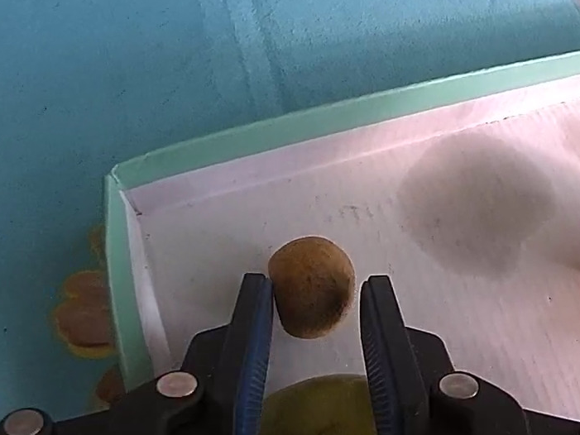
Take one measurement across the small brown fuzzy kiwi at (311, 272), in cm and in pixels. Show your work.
Real size ≈ 2.8 cm
Edge pixels: (303, 236), (325, 335)
Size in pixels = sqrt((325 - 303)^2 + (335 - 236)^2) = 101 px
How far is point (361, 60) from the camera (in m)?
0.19
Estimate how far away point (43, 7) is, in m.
0.18
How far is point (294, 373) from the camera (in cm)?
13.3
